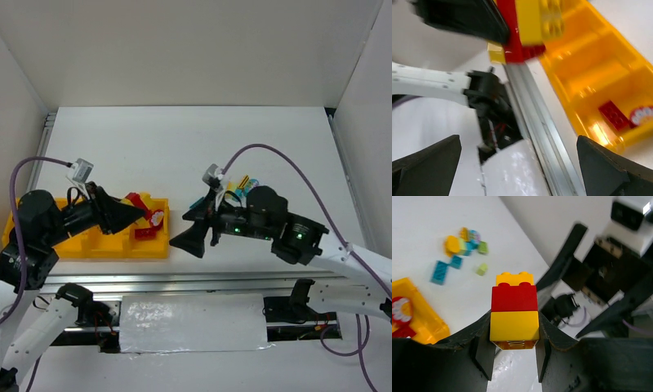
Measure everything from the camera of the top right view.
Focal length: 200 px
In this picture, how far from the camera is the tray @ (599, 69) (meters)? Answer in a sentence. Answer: From the lens, the tray @ (599, 69) is about 0.501m away.
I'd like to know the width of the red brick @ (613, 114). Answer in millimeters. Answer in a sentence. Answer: Edge to edge, the red brick @ (613, 114) spans 31mm.
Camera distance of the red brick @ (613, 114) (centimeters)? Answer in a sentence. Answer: In this image, the depth of the red brick @ (613, 114) is roughly 41.7cm.
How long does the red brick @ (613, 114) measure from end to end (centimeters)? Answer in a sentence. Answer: The span of the red brick @ (613, 114) along its longest direction is 6.8cm.
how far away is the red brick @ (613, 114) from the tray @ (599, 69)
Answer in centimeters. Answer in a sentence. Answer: The straight-line distance between the tray @ (599, 69) and the red brick @ (613, 114) is 13.9cm.
